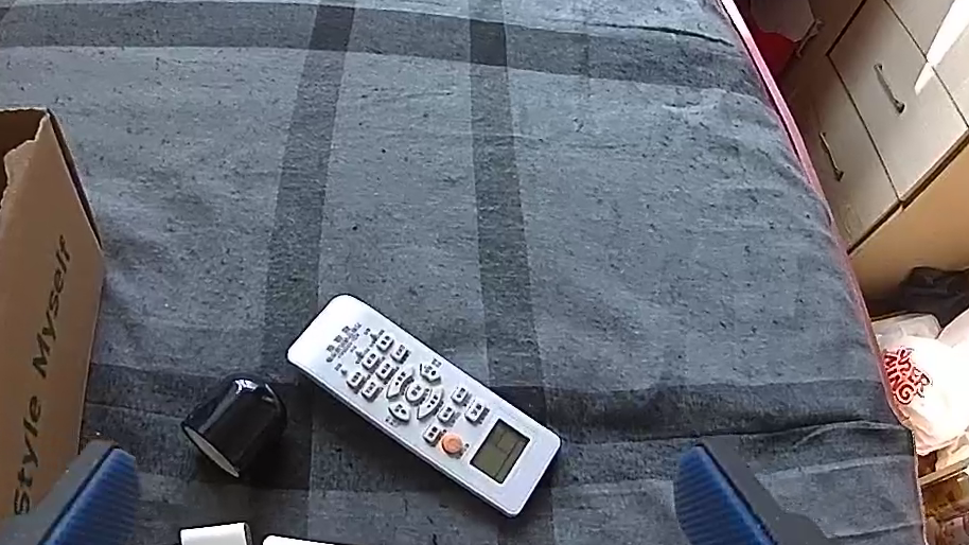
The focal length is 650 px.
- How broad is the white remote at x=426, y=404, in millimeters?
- 46 mm
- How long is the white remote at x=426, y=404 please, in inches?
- 5.3 in
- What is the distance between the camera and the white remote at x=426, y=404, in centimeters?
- 30.2 cm
